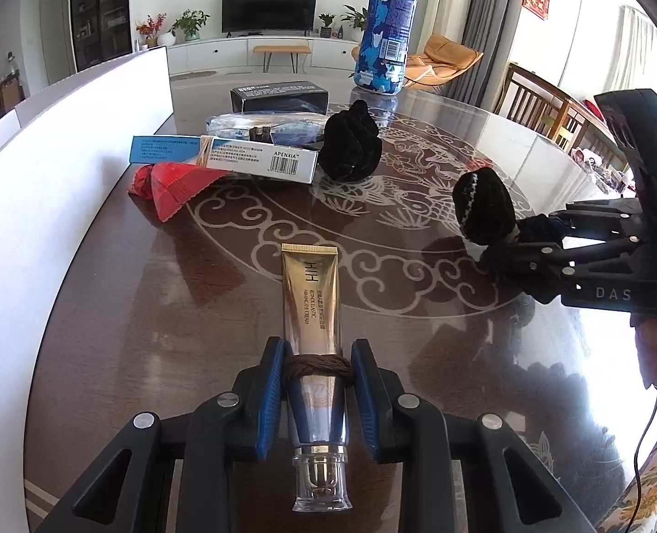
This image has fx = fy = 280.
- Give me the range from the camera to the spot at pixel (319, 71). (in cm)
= 226.5
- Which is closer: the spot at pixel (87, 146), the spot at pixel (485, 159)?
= spot at pixel (87, 146)
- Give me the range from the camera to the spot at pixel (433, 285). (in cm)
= 16.9
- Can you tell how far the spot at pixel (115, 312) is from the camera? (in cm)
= 12.6
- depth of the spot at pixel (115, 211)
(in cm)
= 17.6
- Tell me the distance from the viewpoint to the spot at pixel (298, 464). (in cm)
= 8.4
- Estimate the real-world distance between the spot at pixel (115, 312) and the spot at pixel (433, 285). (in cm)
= 19.2
